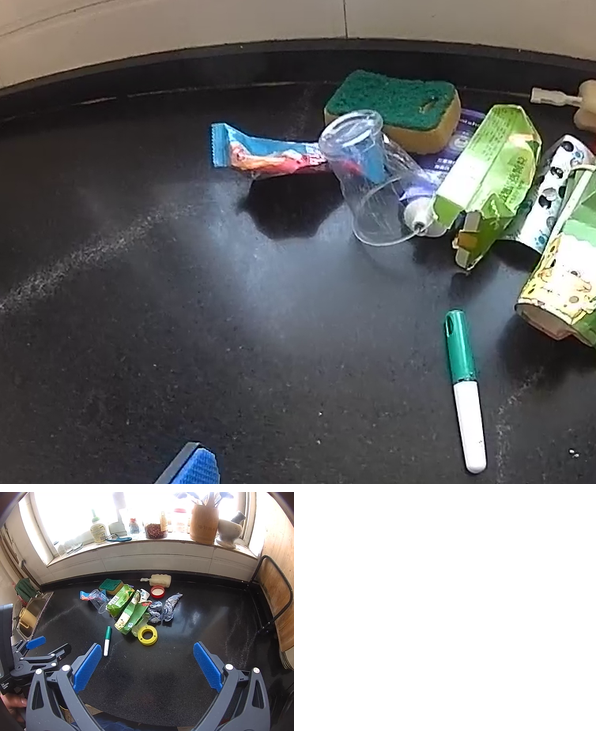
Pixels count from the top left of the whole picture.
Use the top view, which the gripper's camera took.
Operator: whether point (363, 468) is farther from the viewer than point (228, 305)
Robot: no
Operator: Could you work out the distance between the green sponge near (396, 106) and the black worktop near (171, 309) in centimeters? Reply in plain English.
Robot: Straight-line distance, the green sponge near (396, 106) to the black worktop near (171, 309): 22.8 centimeters.
Operator: i need the depth for the black worktop near (171, 309)
Measure in centimeters. Answer in a sentence.
Robot: The distance from the camera to the black worktop near (171, 309) is 33.9 centimeters.
